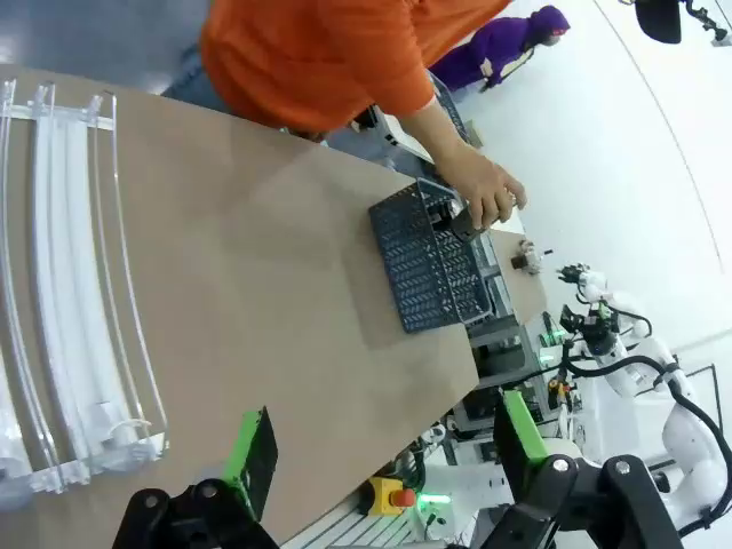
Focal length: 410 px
Give me the depth of the dispenser @ column 69, row 286.

The camera sees the dispenser @ column 69, row 286 at a depth of 0.32 m.

Give me the depth of point column 540, row 125.

The camera sees point column 540, row 125 at a depth of 3.77 m.

Give me the depth of point column 287, row 389.

The camera sees point column 287, row 389 at a depth of 0.53 m.

Give me the depth of point column 637, row 232.

The camera sees point column 637, row 232 at a depth of 3.35 m.

Give me the depth of point column 363, row 337.

The camera sees point column 363, row 337 at a depth of 0.71 m.

